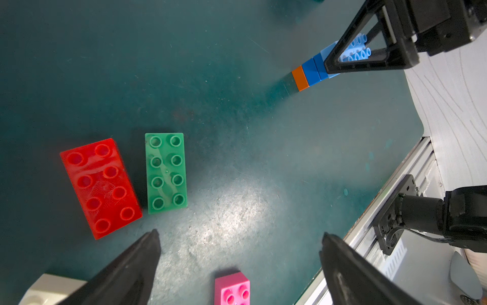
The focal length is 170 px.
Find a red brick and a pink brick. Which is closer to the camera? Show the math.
Red brick: pixel (101, 187), depth ≈ 12.5 cm
Pink brick: pixel (232, 289), depth ≈ 16.1 cm
Depths: 12.5 < 16.1
Closer: red brick
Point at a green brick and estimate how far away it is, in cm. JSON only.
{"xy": [166, 171], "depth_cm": 14.5}
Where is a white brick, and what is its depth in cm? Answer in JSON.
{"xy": [50, 289], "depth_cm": 11.2}
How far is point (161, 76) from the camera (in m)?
0.169
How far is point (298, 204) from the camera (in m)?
0.235
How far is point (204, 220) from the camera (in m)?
0.174
